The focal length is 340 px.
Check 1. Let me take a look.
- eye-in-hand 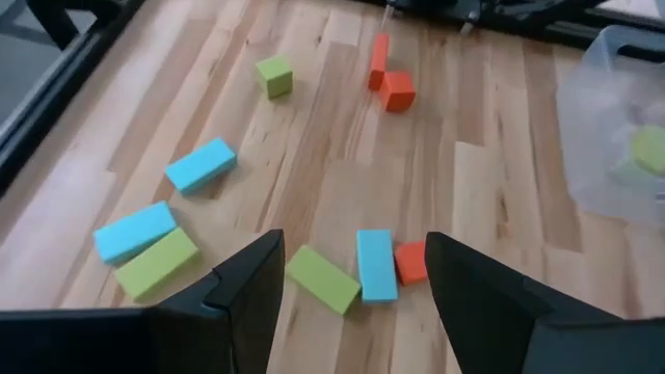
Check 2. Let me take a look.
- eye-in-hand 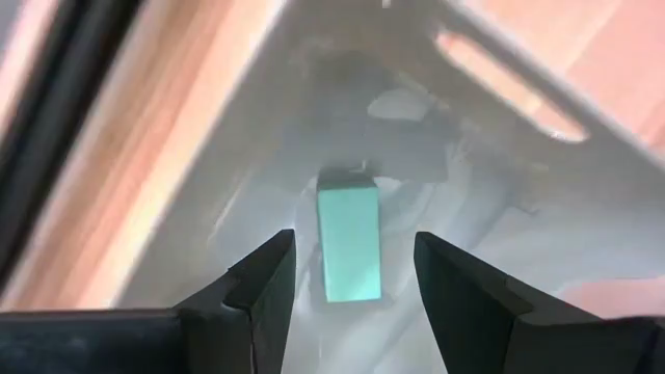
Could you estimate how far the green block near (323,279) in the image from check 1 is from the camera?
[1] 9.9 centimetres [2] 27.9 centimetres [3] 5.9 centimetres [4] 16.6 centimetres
2
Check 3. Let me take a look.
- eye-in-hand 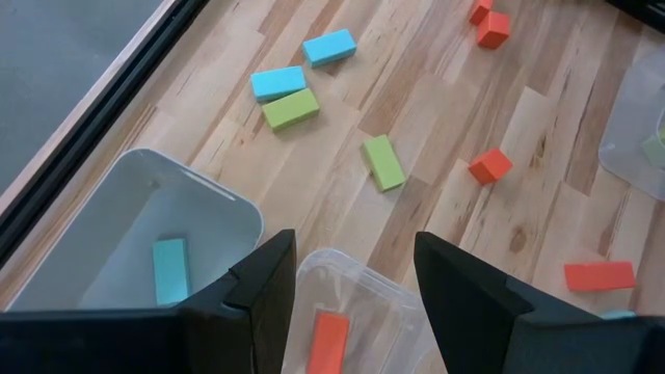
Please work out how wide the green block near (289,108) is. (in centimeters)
3.3 centimetres.
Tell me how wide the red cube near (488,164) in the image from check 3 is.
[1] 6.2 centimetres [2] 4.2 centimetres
2
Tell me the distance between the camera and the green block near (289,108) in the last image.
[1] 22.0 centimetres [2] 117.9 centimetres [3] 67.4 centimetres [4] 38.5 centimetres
4
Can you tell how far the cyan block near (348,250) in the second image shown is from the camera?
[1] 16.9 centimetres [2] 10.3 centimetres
1
